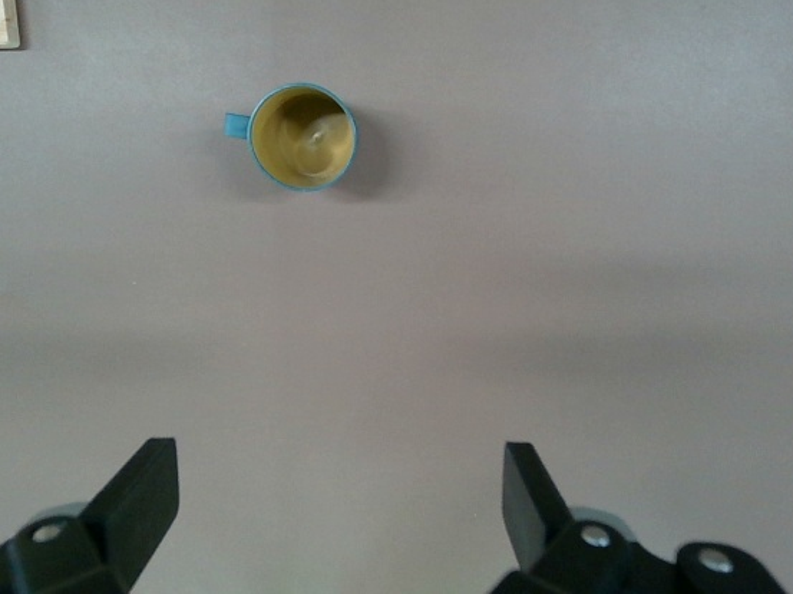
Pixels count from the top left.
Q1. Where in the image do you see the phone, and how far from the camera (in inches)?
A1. I don't see any phone in this image.

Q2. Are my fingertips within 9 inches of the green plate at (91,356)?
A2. I don't see a green plate.

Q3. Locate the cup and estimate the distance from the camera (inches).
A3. (303,137), 20.2 inches

